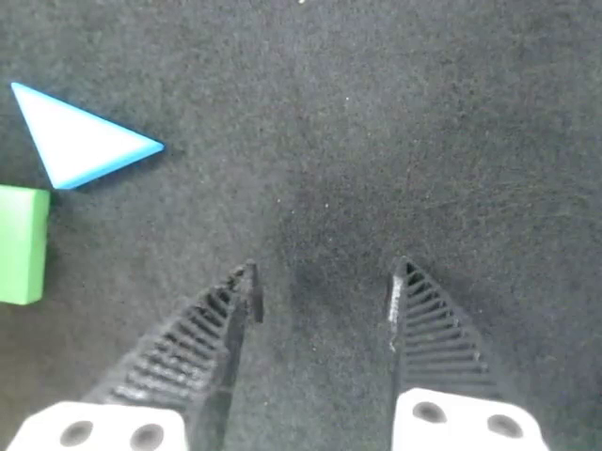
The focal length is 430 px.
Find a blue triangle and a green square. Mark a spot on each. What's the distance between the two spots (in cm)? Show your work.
Blue triangle: at (81, 146), depth ≈ 12.9 cm
Green square: at (21, 244), depth ≈ 13.5 cm
Offset in the image plane ≈ 3.7 cm
Depth offset = 13.5 − 12.9 = 0.6 cm
Distance = √(offset in the image plane² + depth offset²) = √(3.7² + 0.6²) = 3.7 cm
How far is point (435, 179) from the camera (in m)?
0.13
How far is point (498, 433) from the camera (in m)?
0.07
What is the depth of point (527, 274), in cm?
13.0
